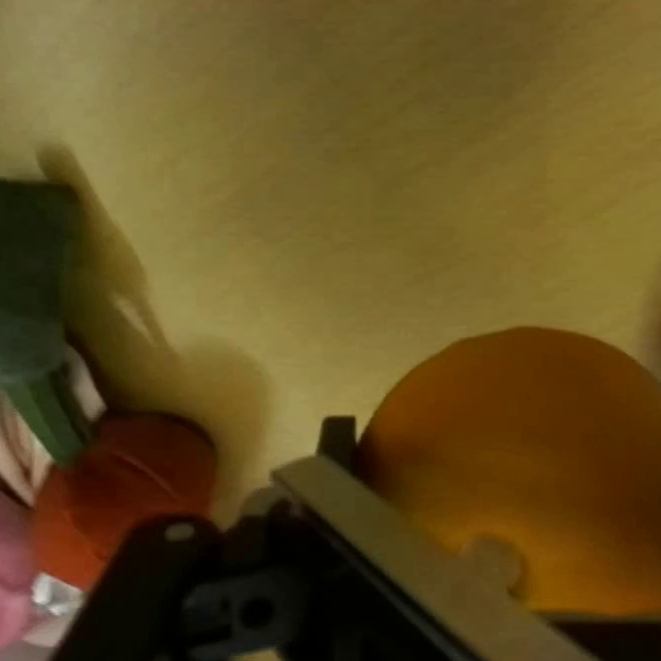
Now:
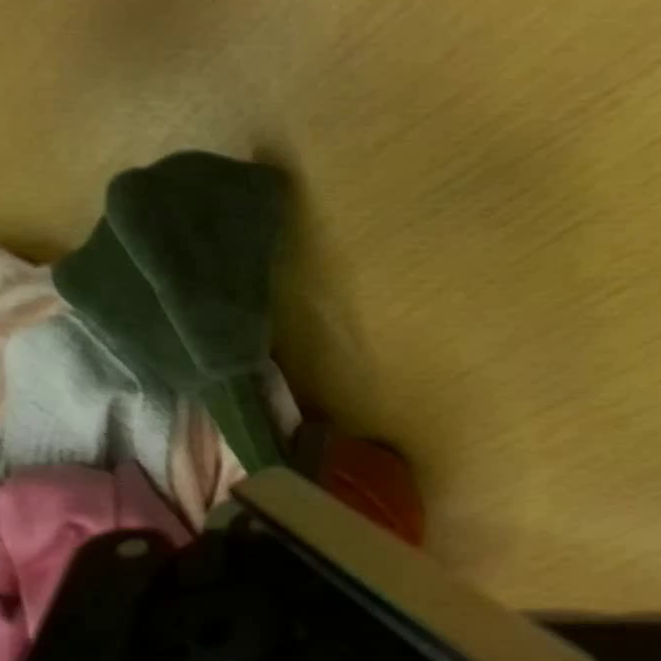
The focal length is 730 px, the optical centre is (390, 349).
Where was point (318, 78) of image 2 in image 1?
[92, 106]
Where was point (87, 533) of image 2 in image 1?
out of view
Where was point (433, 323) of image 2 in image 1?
[218, 324]
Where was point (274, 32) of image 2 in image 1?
[47, 60]
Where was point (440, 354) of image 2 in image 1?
[227, 350]
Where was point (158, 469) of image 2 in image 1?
out of view
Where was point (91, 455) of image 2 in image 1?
out of view
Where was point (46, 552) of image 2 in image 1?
out of view
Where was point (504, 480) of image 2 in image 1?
[289, 453]
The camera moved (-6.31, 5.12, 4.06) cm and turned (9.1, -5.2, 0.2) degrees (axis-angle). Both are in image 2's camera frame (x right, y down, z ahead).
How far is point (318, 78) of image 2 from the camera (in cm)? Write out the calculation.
Same point in image 1: (92, 106)
Lens distortion: small
With the camera's turn undone = (92, 106) rotated by (-9.1, 5.2, -0.2) degrees = (176, 236)
Shift in y = 236 - 78 = 158 px
Pixels from centre = 236 - 349 = -113 px
Depth = (focal length × move down - pixels from centre × move ahead) / shift = (730 × 5.12 - (-113) × 4.06) / 158 = (3737.6 - (-458.78)) / 158 = 4196.38 / 158 = 26.6 cm
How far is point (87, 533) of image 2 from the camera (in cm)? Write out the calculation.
Same point in image 1: out of view, so can't triangulate
Depth by eye ≈ 26.8 cm
